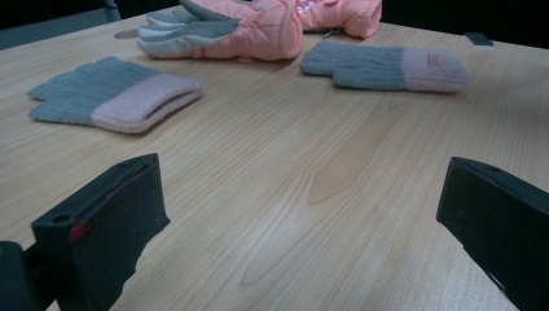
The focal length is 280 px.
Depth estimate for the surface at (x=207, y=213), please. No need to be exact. approx. 0.16 m
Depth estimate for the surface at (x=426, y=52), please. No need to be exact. approx. 0.30 m
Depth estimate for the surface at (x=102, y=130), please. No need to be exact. approx. 0.23 m
